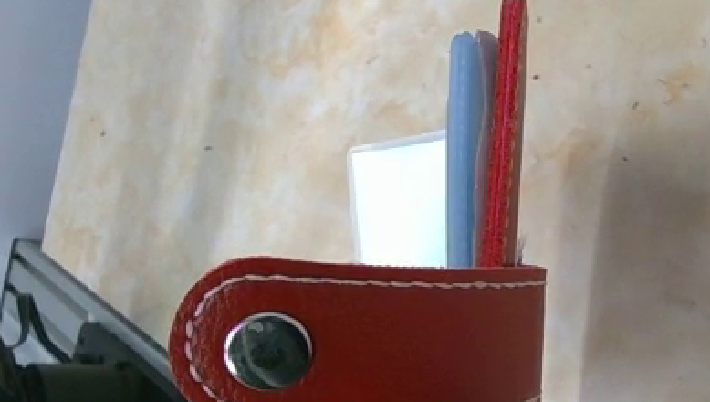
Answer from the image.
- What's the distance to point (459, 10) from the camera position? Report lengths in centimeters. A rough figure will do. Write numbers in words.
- Thirty-six centimetres
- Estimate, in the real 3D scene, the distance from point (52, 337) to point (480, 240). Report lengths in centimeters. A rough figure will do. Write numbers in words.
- Sixty-two centimetres
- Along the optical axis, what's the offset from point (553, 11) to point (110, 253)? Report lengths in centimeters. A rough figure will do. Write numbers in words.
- Thirty-one centimetres
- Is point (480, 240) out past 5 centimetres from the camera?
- Yes
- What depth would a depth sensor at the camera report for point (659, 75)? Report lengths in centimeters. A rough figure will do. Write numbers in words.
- Twenty-seven centimetres
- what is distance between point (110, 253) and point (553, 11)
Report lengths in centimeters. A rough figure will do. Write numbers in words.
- Forty-two centimetres
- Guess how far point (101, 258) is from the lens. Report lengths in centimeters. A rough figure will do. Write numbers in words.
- Sixty-four centimetres
